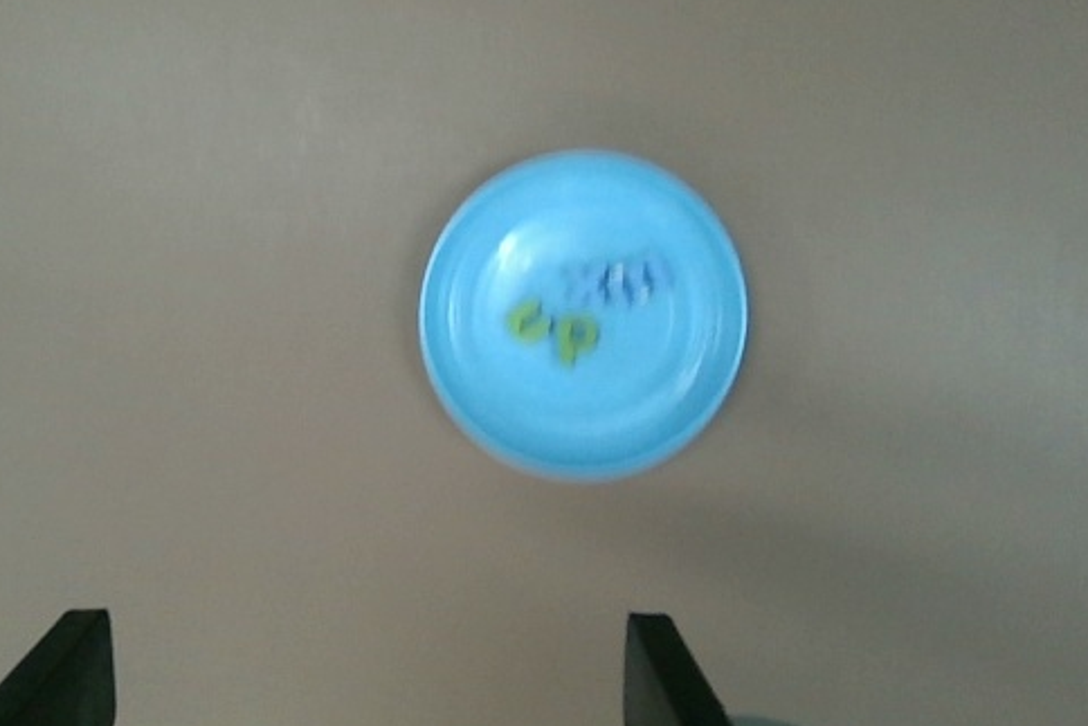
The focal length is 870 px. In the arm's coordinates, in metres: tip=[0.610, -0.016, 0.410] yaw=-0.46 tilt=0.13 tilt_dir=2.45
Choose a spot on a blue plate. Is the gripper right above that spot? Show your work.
Blue plate: pixel (583, 291)
Going straight down, the gripper lands at: (489, 392)
Gap right in the picture ≈ 0.061 m
Gap up in the picture ≈ 0.065 m
Picture right, in the arm's axes = (cos(yaw), sin(yaw)) = (cos(-0.46), sin(-0.46)) = (0.896, -0.444)
Picture up, in the arm's axes = (-sin(yaw), cos(yaw)) = (0.444, 0.896)
Move = gap right · picture right + gap up · picture up = 0.061 · (0.896, -0.444) + 0.065 · (0.444, 0.896) = (0.084, 0.031) m
Target = tip + move = (0.610, -0.016) + (0.084, 0.031) = (0.694, 0.015) m
Distance to move = √(0.084² + 0.031²) = 0.090 m
Lined up (within 0.02 m)? 0.090 ≥ 0.02, so no
